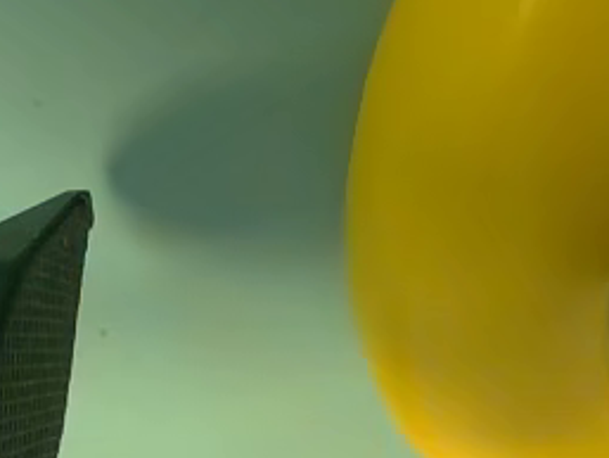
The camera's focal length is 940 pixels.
Which is farther from the spot the photo was taken from, the surface at (x=311, y=319) or the surface at (x=463, y=70)? surface at (x=311, y=319)
Depth of the surface at (x=484, y=179) from the viewer in mm? Leave out the unit. 109
the depth at the banana at (x=577, y=77) in mm? Leave out the unit. 102
Tell me the distance from the camera to the surface at (x=420, y=193). Measure in mm. Leave out the unit. 113
Estimate how far the surface at (x=463, y=70) lies from the surface at (x=484, y=179) in the physical scene. Measure in mm. Leave out the unit. 13
I want the one farther from the camera, the surface at (x=406, y=65) or the surface at (x=325, y=323). surface at (x=325, y=323)
For this image, determine the depth of the surface at (x=328, y=41). Measure in mm. Leave out the unit. 136
